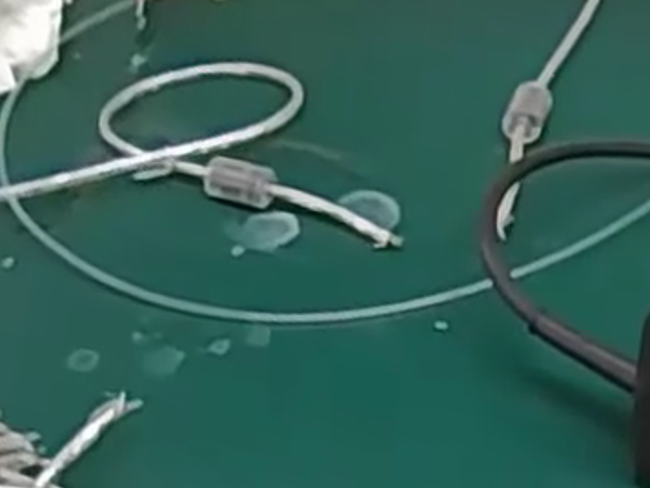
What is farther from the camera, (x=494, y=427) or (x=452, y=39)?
(x=452, y=39)

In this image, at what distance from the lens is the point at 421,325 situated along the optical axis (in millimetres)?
459

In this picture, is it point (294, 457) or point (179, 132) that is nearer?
point (294, 457)

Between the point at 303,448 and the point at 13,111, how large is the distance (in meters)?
0.231

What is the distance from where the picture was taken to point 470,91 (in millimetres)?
552

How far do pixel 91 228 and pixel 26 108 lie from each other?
0.087 metres

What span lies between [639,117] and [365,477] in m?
0.214

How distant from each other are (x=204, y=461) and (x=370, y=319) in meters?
0.081

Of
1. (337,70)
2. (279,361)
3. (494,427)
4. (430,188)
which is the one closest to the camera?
(494,427)

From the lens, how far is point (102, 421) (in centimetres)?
41.8

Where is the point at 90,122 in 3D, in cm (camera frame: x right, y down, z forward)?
(-9.9, -5.1, 56.9)

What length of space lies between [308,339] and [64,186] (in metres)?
0.132

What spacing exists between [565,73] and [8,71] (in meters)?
0.242

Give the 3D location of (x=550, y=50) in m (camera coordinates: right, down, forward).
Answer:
(0.098, -0.084, 0.572)

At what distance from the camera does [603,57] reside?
0.564 m

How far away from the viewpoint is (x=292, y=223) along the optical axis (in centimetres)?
50.7

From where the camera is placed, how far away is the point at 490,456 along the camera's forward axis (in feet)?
1.332

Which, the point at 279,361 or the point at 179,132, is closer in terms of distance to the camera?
the point at 279,361

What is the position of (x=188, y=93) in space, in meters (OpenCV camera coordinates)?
(-0.059, -0.065, 0.583)

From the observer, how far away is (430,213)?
1.648ft

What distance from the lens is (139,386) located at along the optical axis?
0.453 meters

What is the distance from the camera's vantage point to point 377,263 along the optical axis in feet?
1.598

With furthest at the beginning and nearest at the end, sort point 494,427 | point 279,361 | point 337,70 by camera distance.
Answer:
point 337,70 → point 279,361 → point 494,427
